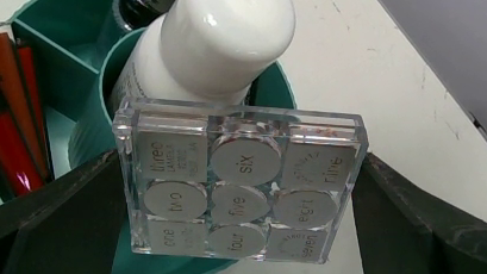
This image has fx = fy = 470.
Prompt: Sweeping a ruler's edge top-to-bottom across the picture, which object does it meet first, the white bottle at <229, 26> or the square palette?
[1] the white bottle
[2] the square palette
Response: 1

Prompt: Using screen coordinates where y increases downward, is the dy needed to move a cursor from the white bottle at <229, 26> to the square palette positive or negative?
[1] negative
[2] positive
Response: 2

